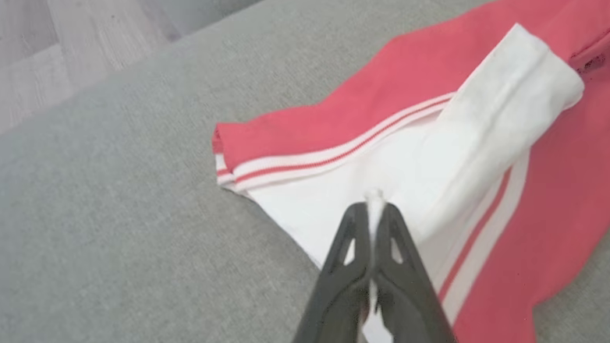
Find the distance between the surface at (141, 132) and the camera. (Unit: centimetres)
27.3
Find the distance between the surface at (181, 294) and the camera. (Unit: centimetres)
19.8
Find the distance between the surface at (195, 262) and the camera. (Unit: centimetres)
20.5
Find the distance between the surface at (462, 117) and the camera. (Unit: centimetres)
15.5
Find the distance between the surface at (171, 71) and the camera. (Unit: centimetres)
31.2
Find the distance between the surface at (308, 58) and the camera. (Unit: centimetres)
27.5
